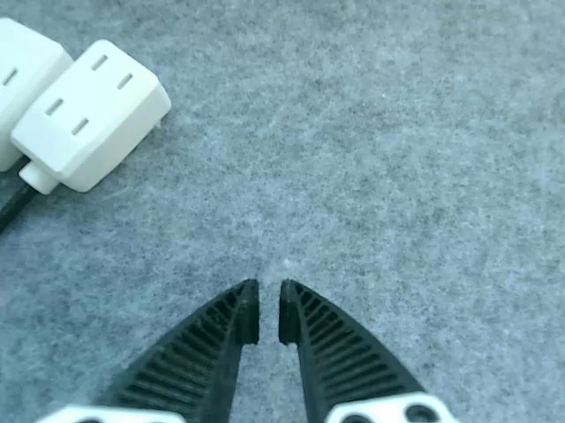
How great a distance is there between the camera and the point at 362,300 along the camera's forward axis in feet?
0.459

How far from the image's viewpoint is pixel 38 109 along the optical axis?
0.426ft

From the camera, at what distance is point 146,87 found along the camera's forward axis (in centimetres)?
13.7

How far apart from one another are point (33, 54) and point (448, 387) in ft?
0.587

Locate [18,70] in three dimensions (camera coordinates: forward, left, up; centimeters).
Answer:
(13.3, 9.1, 4.7)

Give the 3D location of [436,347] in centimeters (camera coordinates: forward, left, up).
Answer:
(13.7, -5.0, -4.7)

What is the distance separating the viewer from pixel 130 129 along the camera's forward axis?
0.140 metres

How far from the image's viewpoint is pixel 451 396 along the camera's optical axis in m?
0.133

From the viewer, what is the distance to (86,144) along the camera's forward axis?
0.131 metres

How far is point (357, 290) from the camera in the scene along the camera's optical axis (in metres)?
0.141

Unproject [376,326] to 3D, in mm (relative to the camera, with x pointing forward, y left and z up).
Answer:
(138, -30, -39)

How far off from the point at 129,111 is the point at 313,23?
0.086 meters

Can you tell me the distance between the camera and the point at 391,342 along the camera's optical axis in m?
0.137

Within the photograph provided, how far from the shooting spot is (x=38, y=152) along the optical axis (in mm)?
128
